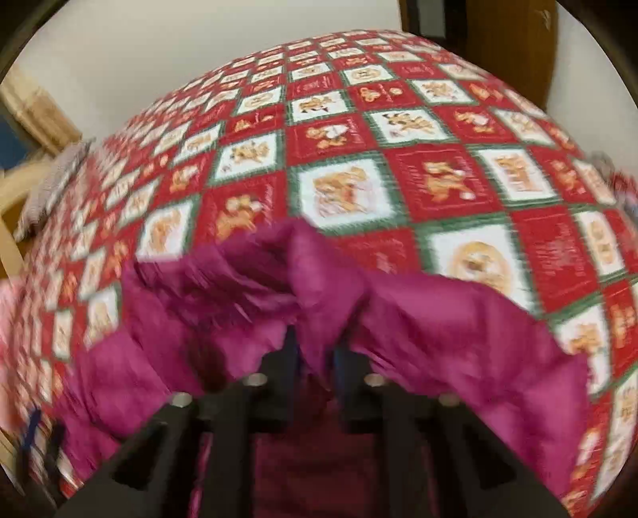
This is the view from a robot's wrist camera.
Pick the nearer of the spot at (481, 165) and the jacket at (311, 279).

the jacket at (311, 279)

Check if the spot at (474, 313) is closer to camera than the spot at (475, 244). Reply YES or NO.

YES

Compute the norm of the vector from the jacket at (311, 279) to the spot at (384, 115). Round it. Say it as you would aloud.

twenty-six centimetres

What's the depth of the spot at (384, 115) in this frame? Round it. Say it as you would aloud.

twenty-five centimetres

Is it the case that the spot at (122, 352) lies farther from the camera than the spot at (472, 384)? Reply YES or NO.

YES

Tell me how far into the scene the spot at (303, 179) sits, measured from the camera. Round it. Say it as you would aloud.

twenty-three centimetres

